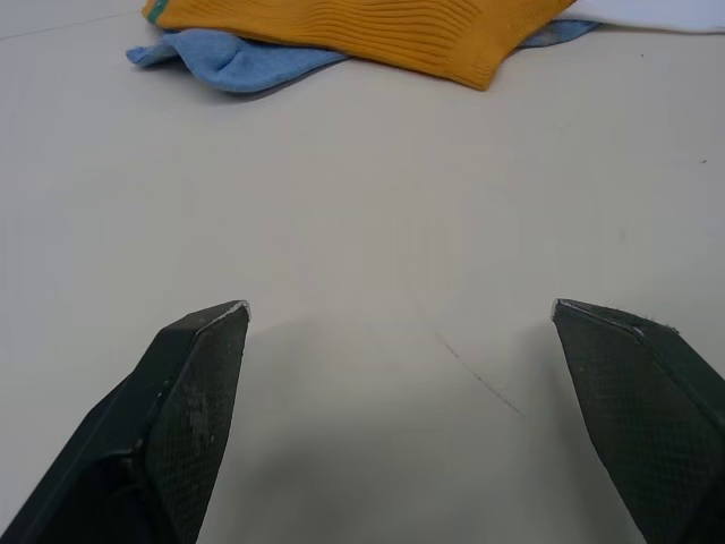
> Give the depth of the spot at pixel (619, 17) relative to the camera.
0.202 m
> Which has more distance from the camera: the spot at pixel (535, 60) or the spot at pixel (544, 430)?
The spot at pixel (535, 60)
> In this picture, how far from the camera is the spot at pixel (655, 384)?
0.067 m
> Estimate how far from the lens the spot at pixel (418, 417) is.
0.104 m
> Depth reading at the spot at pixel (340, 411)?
0.105 m
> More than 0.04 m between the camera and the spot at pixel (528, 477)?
Yes
